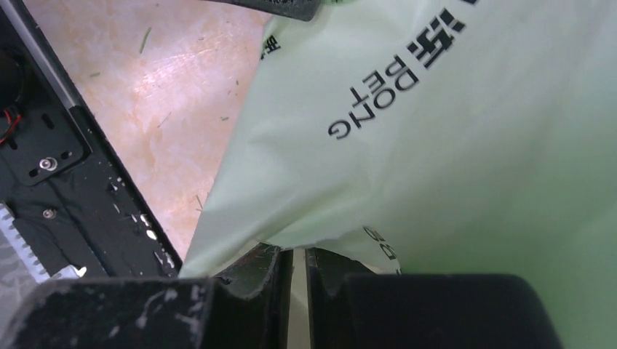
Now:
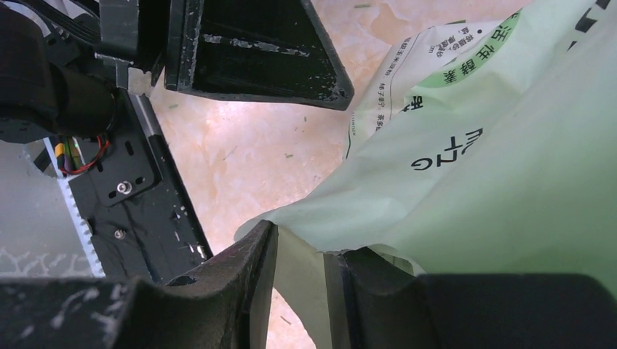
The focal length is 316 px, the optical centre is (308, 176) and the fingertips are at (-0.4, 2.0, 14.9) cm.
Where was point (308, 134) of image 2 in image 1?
[241, 96]
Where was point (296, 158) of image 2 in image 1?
[232, 120]
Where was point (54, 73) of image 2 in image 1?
out of view
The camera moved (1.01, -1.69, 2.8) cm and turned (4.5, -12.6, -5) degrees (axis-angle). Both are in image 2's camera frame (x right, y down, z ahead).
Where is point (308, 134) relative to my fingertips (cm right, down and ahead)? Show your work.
In image 1: (241, 96)
Lens distortion: small
Corrected for the turn = (241, 96) rotated by (-4.5, 12.6, 5) degrees = (318, 121)
Disparity in y = 121 - 134 = -13 px
Pixels from centre = 121 - 176 = -55 px
Depth = (focal length × move down - pixels from centre × move ahead) / disparity = (316 × (-1.69) - (-55) × 2.8) / (-13) = (-534.04 - (-154)) / (-13) = -380.04 / (-13) = 29.2 cm
Right of the camera = (x - centre x) × depth / focal length = (308 - 308) × 29.2 / 316 = 0.0 cm
Down from the camera = (y - centre y) × depth / focal length = (134 - 176) × 29.2 / 316 = -3.9 cm
Offset = (right, down, depth) - fingertips = (0.0, -3.9, 29.2) - (-0.4, 2.0, 14.9) = (0.4, -5.9, 14.3) cm
Between the fingers? no
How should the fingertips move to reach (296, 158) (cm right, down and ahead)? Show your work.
In image 1: (232, 120)
Lens distortion: small
Corrected for the turn = (232, 120) rotated by (-4.5, 12.6, 5) degrees = (307, 143)
Disparity in y = 143 - 158 = -15 px
Pixels from centre = 143 - 176 = -33 px
Depth = (focal length × move down - pixels from centre × move ahead) / disparity = (316 × (-1.69) - (-33) × 2.8) / (-15) = (-534.04 - (-92.4)) / (-15) = -441.64 / (-15) = 29.4 cm
Right of the camera = (x - centre x) × depth / focal length = (296 - 308) × 29.4 / 316 = -1.1 cm
Down from the camera = (y - centre y) × depth / focal length = (158 - 176) × 29.4 / 316 = -1.7 cm
Offset = (right, down, depth) - fingertips = (-1.1, -1.7, 29.4) - (-0.4, 2.0, 14.9) = (-0.7, -3.7, 14.5) cm
Between the fingers? no
